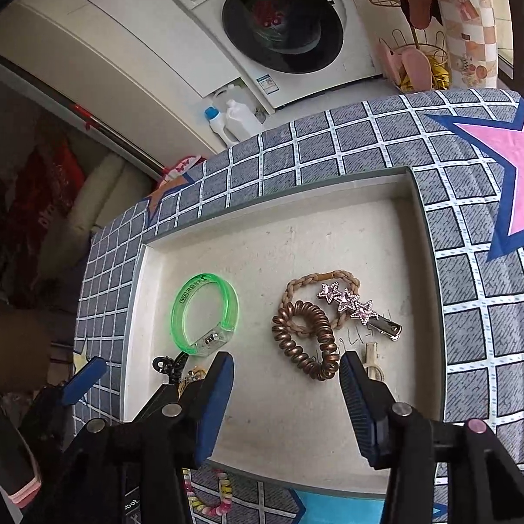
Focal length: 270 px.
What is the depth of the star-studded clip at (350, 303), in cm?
18.3
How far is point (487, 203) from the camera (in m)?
0.15
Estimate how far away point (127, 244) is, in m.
0.38
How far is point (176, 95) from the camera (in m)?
0.87
